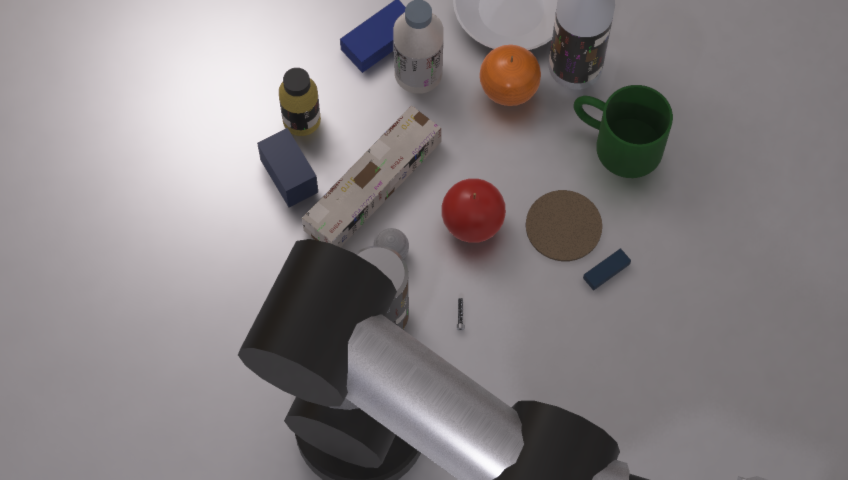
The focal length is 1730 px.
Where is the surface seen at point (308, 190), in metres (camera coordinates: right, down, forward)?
(-0.130, -0.056, 1.949)

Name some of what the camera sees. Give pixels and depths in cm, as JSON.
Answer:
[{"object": "bottle", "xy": [418, 48], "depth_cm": 192.7}, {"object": "block", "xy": [372, 37], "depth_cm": 201.8}]

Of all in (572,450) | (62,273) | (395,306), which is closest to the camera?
(572,450)

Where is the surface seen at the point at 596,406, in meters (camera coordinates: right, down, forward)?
(0.187, 0.180, 1.868)

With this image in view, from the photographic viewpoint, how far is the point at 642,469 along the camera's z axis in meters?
1.840

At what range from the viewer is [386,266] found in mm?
1800

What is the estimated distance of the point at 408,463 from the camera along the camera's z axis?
181.0 centimetres

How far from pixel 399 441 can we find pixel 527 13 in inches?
22.03

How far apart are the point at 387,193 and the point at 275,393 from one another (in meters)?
0.262

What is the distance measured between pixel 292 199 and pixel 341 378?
1.416 ft

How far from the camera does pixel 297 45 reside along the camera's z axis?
2044 millimetres

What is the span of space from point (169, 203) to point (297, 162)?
0.515 ft

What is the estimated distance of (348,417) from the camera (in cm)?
167.7

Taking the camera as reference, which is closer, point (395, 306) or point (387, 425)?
point (387, 425)

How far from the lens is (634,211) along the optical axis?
6.430 ft

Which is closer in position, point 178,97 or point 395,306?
point 395,306

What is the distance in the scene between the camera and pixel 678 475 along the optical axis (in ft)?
6.029

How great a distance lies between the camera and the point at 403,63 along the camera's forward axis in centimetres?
196.4
